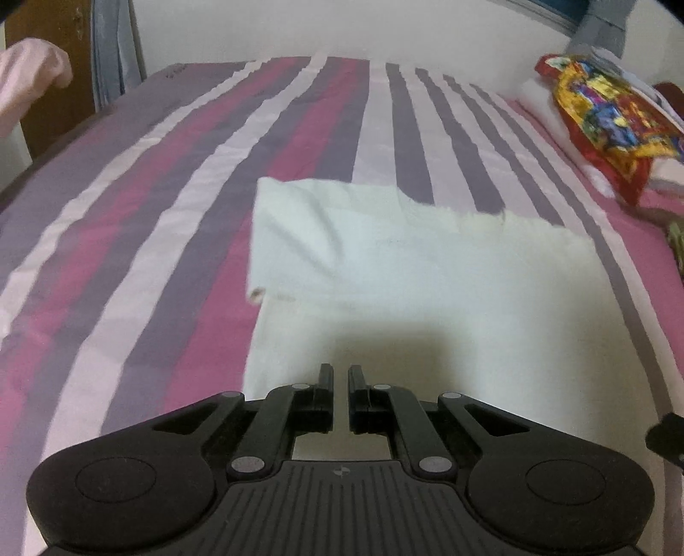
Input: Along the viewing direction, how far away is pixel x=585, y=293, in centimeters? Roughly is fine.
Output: 30 cm or so.
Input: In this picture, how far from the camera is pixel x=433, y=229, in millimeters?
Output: Somewhere near 325 mm.
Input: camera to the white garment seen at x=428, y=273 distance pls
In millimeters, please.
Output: I'd estimate 283 mm.
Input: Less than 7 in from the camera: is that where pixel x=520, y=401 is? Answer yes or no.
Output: No
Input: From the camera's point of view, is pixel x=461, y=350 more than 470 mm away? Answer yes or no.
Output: No
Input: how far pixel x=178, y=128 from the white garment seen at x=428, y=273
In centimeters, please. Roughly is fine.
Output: approx 51 cm
